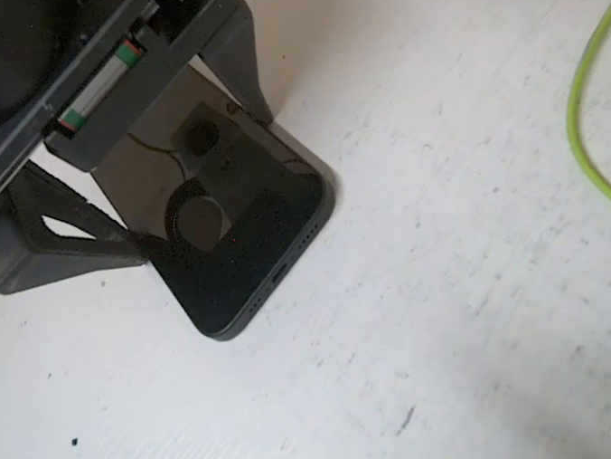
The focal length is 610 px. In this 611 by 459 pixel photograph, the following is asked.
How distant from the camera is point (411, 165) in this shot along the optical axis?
0.213 metres

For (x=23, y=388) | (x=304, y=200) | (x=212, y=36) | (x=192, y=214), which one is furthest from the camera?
(x=23, y=388)

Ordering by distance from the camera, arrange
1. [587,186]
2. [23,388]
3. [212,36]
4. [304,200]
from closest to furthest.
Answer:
[587,186], [212,36], [304,200], [23,388]

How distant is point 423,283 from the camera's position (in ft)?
0.635

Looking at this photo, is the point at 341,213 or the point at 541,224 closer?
the point at 541,224

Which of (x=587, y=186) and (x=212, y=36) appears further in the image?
(x=212, y=36)

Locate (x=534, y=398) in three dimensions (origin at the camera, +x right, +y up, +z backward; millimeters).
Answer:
(59, -41, -166)

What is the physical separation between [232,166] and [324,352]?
86mm

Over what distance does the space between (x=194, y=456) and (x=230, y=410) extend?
1.9cm

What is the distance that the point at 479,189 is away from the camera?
0.196 meters

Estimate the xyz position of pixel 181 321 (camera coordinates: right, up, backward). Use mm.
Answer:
(-49, -33, -238)

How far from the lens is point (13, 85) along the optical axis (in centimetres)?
17.6

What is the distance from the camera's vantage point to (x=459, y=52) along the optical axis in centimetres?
22.1

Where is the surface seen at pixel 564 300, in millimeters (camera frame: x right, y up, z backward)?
(69, -17, -171)

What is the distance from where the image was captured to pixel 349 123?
23.4cm

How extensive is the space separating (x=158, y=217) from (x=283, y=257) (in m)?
0.071

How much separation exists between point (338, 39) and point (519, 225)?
11.2 centimetres

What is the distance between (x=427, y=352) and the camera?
184 millimetres

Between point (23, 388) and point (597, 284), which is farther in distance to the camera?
point (23, 388)

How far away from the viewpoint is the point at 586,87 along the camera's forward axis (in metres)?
0.192

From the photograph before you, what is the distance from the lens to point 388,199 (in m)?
0.212

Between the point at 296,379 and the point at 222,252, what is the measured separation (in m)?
0.056
